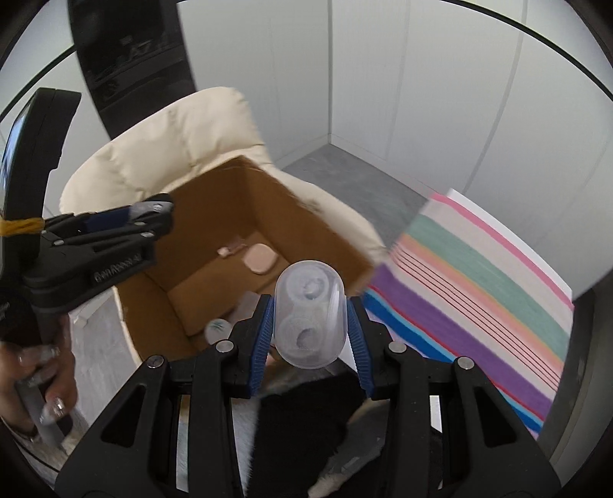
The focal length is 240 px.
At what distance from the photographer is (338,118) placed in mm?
1287

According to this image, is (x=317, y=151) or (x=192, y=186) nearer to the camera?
(x=192, y=186)

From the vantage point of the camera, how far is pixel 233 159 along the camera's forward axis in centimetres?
38.6

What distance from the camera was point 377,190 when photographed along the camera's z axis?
3.975ft

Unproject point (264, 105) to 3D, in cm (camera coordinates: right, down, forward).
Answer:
(-20.6, -64.4, 97.2)

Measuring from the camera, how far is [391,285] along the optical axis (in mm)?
418

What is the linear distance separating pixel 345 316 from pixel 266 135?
3.794ft

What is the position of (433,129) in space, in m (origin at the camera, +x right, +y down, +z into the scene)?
(0.576, -0.514, 0.878)

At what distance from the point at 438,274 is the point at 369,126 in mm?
1016

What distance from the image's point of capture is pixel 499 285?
399 mm

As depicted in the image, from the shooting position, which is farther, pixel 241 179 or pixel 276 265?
pixel 276 265

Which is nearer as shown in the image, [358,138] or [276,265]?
[276,265]

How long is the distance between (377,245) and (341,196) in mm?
806

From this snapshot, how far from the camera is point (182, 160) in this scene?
48.1 cm

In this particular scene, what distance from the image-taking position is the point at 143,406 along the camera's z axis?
1.67 inches

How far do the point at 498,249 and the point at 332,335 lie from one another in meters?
0.572

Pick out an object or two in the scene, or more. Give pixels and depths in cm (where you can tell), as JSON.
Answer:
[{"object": "clear plastic oval case", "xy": [309, 314]}, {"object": "pink case", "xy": [261, 258], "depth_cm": 48.7}, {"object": "striped cloth", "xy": [479, 284], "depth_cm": 40.7}]

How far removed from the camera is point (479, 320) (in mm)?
362
